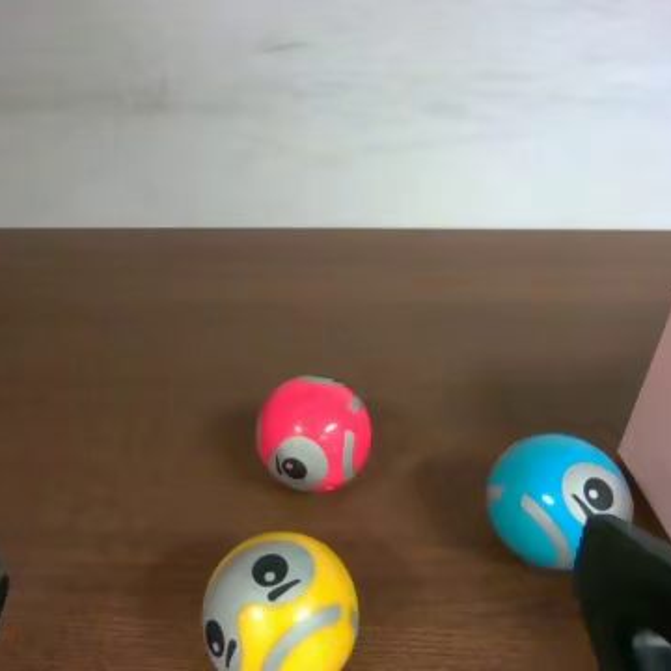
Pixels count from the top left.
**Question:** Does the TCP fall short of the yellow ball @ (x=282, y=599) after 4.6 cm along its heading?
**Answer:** yes

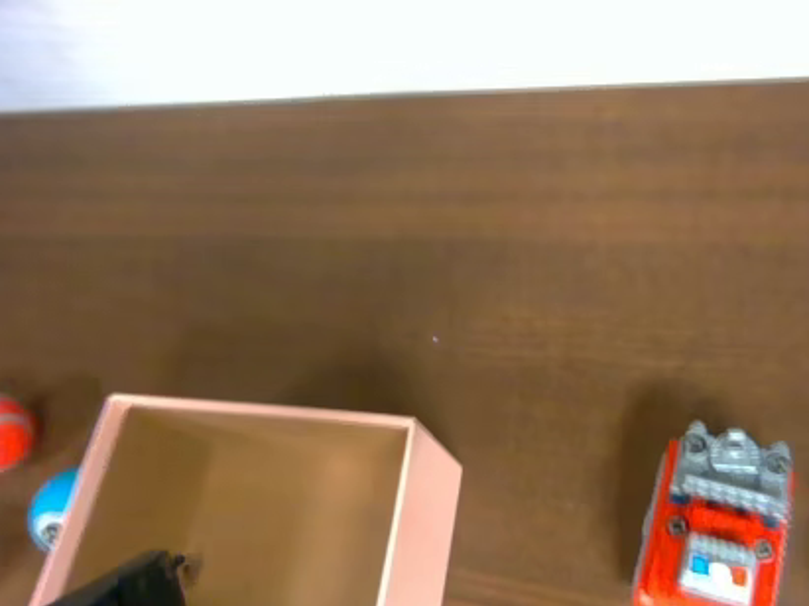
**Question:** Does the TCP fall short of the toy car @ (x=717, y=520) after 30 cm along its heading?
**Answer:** no

